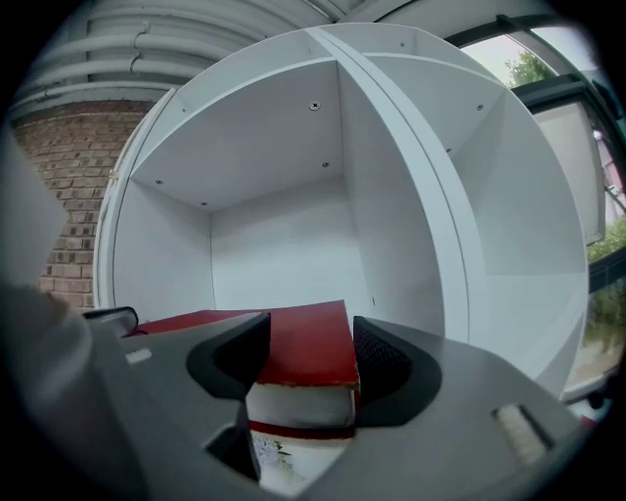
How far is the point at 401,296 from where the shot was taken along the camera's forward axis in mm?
106

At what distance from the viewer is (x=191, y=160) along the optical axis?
18.6 centimetres

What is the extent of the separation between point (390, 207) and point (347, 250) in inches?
8.06

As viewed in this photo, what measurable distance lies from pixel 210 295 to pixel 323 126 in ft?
1.484

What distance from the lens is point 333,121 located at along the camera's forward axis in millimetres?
177

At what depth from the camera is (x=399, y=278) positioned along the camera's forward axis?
0.106 meters

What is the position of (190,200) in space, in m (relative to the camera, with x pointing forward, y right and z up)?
(0.290, -0.301, 0.113)

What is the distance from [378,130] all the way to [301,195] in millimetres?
262

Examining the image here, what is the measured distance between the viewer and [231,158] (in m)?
0.211

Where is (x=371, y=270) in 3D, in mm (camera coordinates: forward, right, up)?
(221, 89, -38)

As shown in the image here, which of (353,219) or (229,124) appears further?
(353,219)

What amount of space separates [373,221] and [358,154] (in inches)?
3.11

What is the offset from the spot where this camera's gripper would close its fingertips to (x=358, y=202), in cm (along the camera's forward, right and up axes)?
(11.1, 7.5, 12.1)

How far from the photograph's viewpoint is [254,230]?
345mm

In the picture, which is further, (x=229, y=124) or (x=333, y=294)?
(x=333, y=294)

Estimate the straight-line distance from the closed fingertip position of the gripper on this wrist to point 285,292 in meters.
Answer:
0.224

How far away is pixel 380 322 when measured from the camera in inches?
2.97

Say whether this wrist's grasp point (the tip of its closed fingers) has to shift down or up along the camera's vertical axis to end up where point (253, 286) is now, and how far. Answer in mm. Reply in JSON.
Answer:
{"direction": "down", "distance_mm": 42}

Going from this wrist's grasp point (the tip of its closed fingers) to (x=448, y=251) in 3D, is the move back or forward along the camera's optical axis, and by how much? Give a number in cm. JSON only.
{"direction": "back", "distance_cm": 5.1}

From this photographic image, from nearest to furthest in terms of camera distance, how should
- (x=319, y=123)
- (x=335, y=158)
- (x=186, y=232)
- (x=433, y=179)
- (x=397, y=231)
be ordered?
(x=433, y=179) < (x=397, y=231) < (x=319, y=123) < (x=335, y=158) < (x=186, y=232)

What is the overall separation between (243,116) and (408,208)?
0.720ft

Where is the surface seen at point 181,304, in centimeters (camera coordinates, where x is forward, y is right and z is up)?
(25.1, -29.5, -13.0)

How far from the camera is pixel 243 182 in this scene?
0.284 metres

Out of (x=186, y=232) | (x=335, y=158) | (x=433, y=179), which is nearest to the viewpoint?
(x=433, y=179)

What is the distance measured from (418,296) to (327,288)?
9.23 inches

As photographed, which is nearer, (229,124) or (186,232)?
(229,124)

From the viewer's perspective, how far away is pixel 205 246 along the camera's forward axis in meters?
0.351
